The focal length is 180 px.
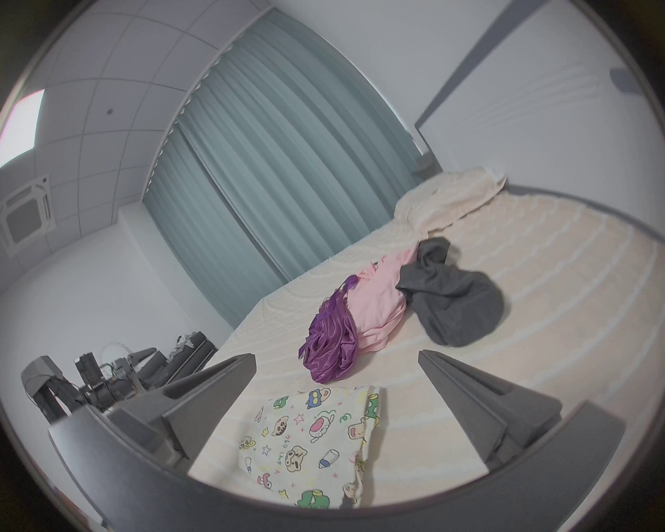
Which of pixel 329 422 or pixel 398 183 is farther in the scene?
pixel 398 183

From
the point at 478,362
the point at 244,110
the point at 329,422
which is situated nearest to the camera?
the point at 478,362

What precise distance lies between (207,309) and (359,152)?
2878 mm

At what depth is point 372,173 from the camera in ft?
4.530

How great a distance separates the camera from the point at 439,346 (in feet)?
0.904

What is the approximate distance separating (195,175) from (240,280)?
138.7 centimetres

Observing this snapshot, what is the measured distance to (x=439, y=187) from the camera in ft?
2.348

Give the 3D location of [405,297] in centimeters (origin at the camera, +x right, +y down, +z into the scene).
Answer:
(16.9, 7.0, 39.2)

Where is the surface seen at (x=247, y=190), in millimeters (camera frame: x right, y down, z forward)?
(-835, -759, 1605)

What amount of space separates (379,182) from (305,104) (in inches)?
36.92

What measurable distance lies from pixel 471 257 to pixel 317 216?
4.486 ft

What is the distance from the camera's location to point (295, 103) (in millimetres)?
1182

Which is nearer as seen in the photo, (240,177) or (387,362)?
(387,362)

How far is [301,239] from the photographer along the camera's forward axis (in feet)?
5.640

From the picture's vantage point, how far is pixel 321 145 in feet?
4.324

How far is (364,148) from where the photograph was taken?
1297 millimetres

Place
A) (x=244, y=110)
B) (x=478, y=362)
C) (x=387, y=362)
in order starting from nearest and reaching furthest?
1. (x=478, y=362)
2. (x=387, y=362)
3. (x=244, y=110)

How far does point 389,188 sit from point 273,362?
1483 millimetres

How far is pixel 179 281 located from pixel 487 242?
3273 mm

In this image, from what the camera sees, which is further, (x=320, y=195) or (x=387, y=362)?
(x=320, y=195)

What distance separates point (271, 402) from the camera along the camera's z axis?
0.372 meters

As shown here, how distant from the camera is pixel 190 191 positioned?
1.735m

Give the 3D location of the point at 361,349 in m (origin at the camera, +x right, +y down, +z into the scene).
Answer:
(0.067, 0.187, 0.379)
